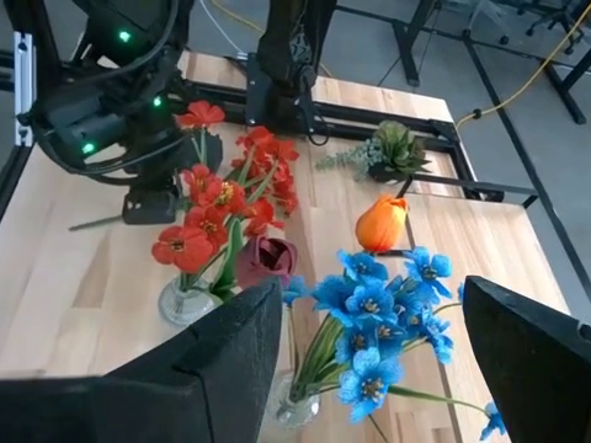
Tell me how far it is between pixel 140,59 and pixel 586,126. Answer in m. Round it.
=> approx 3.35 meters
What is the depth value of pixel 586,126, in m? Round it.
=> Somewhere near 2.73 meters.
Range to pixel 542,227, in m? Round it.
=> The camera is 2.03 meters from pixel 542,227.
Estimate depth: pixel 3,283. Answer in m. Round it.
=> 0.50 meters.
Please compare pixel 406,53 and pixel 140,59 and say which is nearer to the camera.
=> Pixel 140,59, I think.
